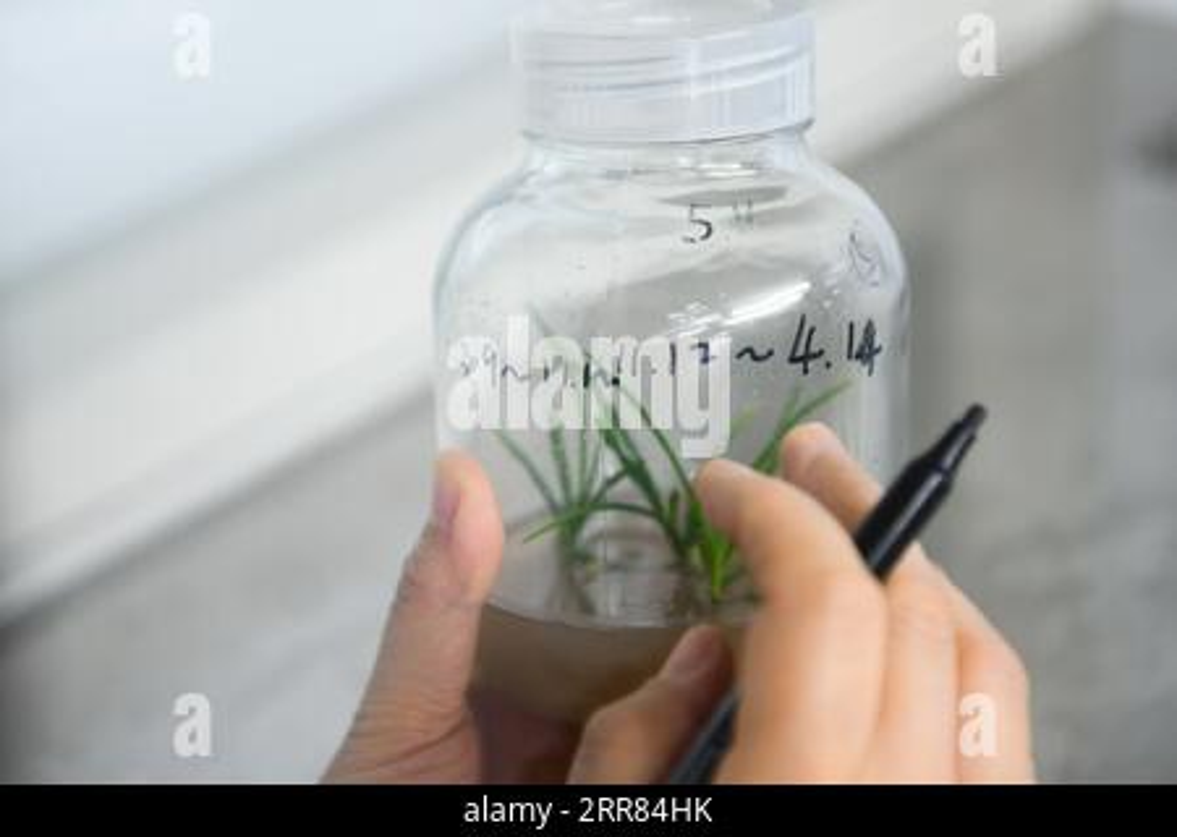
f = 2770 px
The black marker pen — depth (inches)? Maybe 23.6in.
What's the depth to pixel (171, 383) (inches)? The camera is 33.2in from pixel (171, 383).
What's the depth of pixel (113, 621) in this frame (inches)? Roughly 32.6in.
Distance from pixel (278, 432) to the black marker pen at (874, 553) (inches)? 12.3in
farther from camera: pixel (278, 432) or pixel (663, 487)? My answer is pixel (278, 432).
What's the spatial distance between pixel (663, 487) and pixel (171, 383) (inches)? Estimated: 8.6in.
